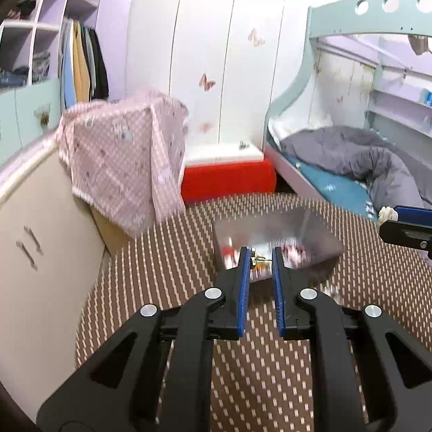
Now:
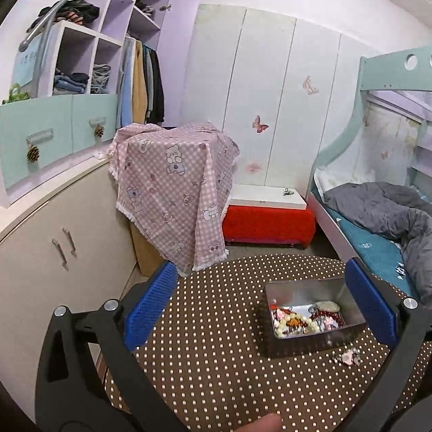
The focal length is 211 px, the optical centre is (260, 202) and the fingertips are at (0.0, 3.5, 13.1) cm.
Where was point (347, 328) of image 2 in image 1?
[319, 263]
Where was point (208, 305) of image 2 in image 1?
[160, 260]
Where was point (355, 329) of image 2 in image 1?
[329, 264]
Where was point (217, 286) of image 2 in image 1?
[168, 242]
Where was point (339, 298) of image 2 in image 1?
[303, 232]
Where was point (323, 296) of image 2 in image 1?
[285, 232]
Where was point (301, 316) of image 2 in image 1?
[265, 259]
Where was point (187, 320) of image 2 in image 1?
[140, 279]
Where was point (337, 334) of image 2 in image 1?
[308, 272]
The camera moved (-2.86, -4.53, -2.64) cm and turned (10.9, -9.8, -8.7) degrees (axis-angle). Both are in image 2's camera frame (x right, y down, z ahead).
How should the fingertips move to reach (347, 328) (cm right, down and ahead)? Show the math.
Same point in image 1: (319, 263)
Lens distortion: too large to triangulate
Estimated depth ~ 21.7 cm
Right of the camera ~ 11.1 cm
Down from the camera ~ 16.1 cm
From the fingertips = (right, down, depth) - fingertips = (11.1, 16.1, 21.7) - (0.0, 3.5, 13.1) = (11.1, 12.6, 8.6) cm
Would closing now pinch that exact spot? no
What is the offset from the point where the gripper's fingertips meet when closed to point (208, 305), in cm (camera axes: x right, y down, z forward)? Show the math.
Same point in image 1: (160, 260)
Lens distortion: too large to triangulate
Estimated depth ~ 29.8 cm
Right of the camera ~ -8.3 cm
Down from the camera ~ 16.3 cm
From the fingertips = (right, down, depth) - fingertips = (-8.3, 16.3, 29.8) - (0.0, 3.5, 13.1) = (-8.3, 12.8, 16.7) cm
Would closing now pinch that exact spot? no
